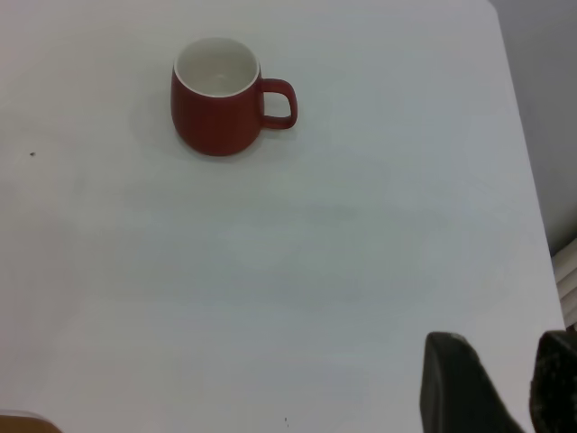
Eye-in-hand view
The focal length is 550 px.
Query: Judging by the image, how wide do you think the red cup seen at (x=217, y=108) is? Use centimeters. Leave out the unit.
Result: 10.0
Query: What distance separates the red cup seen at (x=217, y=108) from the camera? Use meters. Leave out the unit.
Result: 0.498
